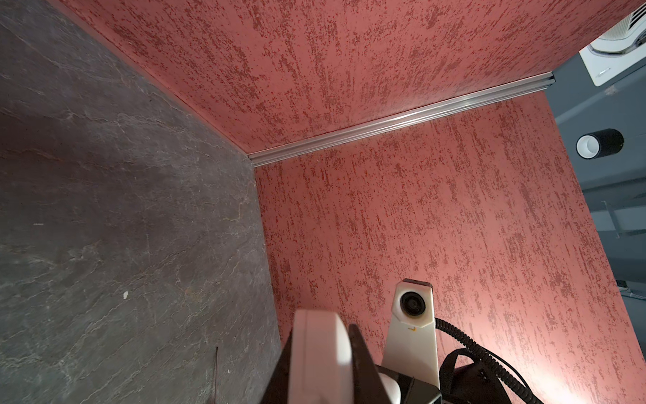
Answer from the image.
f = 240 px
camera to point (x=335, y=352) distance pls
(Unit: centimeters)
Roughly 6.7 centimeters from the viewpoint.
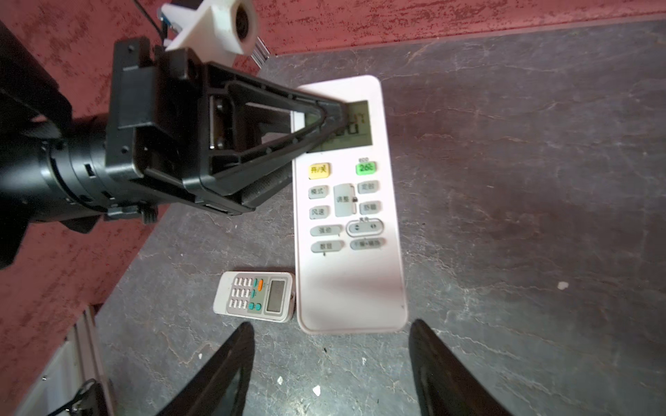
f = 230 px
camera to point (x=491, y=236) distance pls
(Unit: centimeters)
Roughly 22.8 centimeters from the viewpoint.
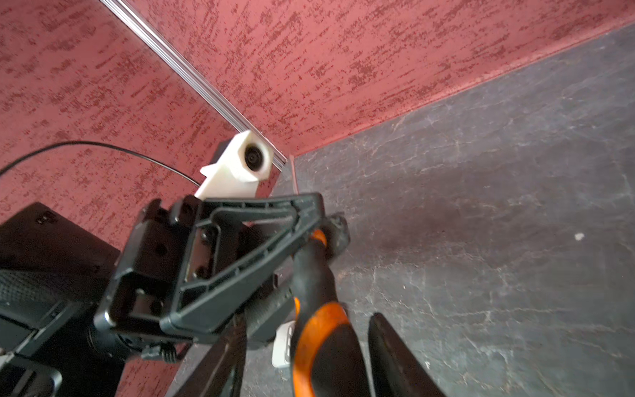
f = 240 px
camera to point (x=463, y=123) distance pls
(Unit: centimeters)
Roughly 40.9 centimeters from the viewpoint.
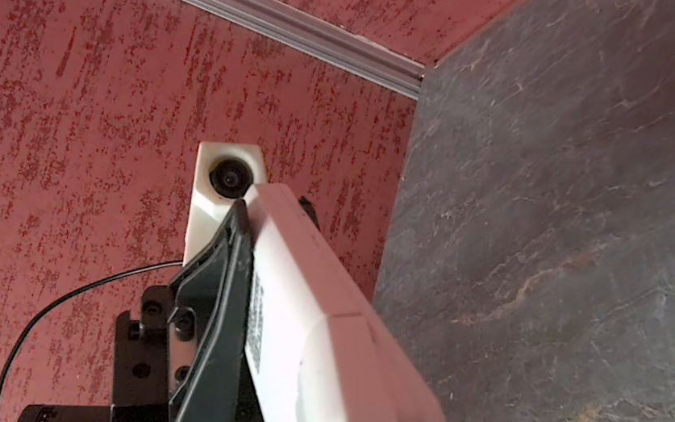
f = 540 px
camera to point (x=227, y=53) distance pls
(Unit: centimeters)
Roughly 75.2 centimeters from the viewpoint.
